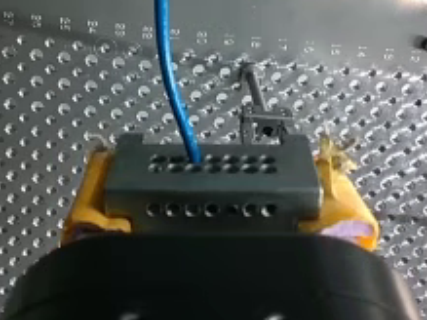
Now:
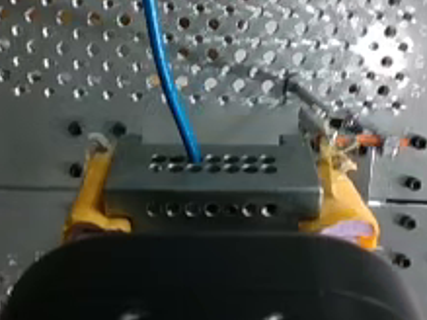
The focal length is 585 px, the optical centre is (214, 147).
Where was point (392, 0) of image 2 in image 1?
out of view
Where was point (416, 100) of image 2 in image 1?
out of view
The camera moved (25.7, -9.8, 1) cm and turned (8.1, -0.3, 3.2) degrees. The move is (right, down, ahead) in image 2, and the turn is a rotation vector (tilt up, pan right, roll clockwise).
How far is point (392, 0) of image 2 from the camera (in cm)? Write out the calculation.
Same point in image 1: out of view, so can't triangulate
Depth by eye ≈ 41.2 cm
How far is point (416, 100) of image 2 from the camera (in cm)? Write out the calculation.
Same point in image 1: out of view, so can't triangulate
Depth by eye ≈ 42.7 cm
